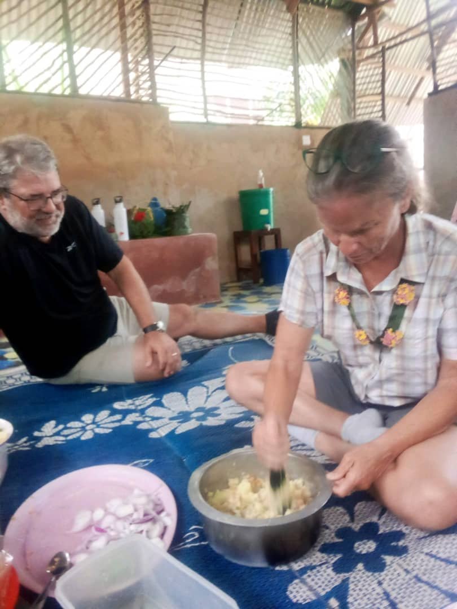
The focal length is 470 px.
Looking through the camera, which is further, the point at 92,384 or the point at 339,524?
the point at 92,384

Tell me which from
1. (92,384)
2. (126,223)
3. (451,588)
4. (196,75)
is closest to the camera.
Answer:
(451,588)

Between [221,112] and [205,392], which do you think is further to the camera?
[221,112]

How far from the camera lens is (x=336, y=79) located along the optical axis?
456cm

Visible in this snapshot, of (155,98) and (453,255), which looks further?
(155,98)

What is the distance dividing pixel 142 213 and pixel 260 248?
138 cm

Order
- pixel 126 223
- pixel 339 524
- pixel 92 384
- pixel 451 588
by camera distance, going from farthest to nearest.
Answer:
1. pixel 126 223
2. pixel 92 384
3. pixel 339 524
4. pixel 451 588

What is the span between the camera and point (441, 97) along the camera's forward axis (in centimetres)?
286

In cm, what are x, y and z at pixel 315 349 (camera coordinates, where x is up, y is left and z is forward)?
(-19, -37, 200)

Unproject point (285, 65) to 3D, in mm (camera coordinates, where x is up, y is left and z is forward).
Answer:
(2170, -519, 4250)

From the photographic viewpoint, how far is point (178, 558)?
87 cm

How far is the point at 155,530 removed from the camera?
889mm

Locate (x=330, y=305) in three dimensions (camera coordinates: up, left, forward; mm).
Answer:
(-2, -216, 990)

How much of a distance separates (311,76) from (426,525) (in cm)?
436

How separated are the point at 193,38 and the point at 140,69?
59 cm

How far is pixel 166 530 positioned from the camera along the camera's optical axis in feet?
2.91

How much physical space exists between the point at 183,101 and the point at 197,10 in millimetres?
707

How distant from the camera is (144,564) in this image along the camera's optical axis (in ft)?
2.35

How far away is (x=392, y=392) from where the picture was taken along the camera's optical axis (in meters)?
1.00

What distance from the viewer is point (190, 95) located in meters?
3.77

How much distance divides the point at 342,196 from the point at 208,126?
11.1 ft

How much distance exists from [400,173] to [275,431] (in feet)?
1.66

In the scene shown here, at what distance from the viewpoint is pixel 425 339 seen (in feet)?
2.99
